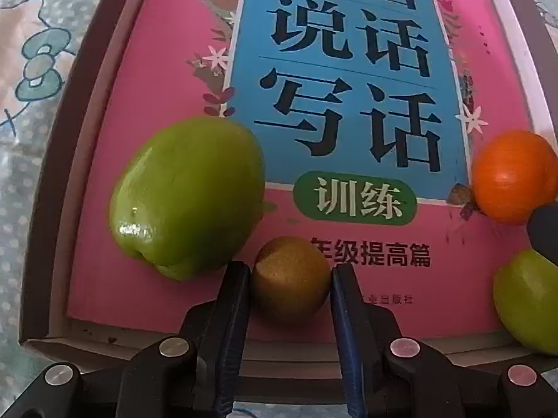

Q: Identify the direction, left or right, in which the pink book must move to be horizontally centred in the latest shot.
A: Right.
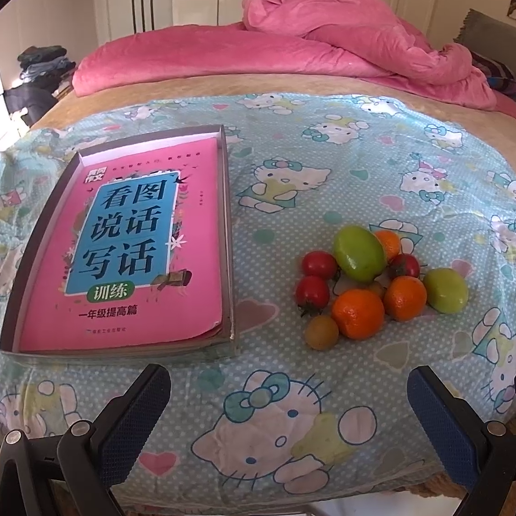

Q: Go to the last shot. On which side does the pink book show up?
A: Left.
